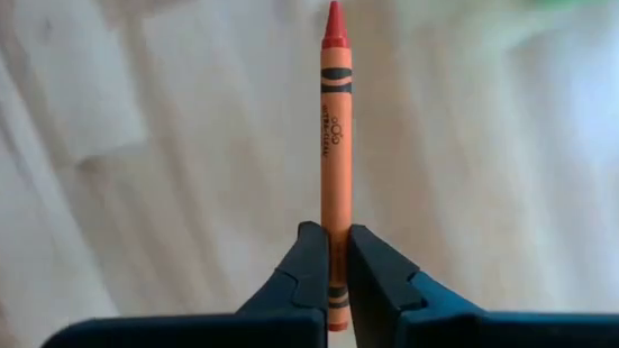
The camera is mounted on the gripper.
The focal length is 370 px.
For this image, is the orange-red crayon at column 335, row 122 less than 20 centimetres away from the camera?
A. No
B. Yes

B

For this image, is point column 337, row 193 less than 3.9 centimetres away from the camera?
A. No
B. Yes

A

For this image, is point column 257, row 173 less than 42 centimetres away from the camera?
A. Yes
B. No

A

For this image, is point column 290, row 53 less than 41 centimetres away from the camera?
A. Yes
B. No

A

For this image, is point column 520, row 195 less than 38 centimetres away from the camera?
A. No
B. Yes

B

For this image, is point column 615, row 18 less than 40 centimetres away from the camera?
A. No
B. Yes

B

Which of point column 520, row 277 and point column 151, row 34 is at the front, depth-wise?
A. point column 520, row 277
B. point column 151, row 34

B

